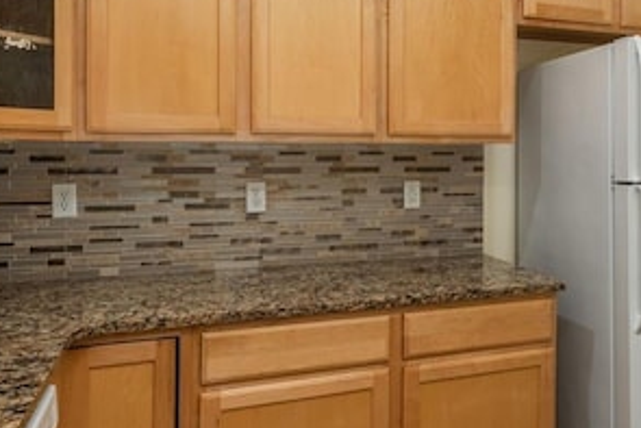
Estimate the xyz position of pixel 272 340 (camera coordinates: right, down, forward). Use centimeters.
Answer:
(-12, 35, 195)

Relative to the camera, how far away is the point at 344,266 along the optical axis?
8.29ft

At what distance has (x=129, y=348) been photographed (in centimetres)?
188

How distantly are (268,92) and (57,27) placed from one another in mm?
607

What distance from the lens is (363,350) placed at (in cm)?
200

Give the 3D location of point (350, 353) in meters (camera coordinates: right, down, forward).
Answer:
(0.11, 0.41, 2.00)

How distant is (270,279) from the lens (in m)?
2.30

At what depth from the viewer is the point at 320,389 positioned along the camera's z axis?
6.51 ft

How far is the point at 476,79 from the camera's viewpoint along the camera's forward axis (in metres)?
2.26

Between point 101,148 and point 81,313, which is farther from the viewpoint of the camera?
point 101,148

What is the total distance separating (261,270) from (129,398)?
0.69 meters

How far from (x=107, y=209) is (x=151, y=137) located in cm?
41

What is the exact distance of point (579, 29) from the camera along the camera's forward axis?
2363 millimetres

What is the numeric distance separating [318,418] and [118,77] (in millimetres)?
1172

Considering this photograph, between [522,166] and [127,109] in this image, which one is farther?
[522,166]

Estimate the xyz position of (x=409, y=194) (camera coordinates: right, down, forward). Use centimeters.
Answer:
(37, -8, 260)

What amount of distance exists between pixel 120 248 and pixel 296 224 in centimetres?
59

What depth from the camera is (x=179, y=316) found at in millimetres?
1881

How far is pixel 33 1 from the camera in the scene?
196 cm

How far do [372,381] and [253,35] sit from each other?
114 cm
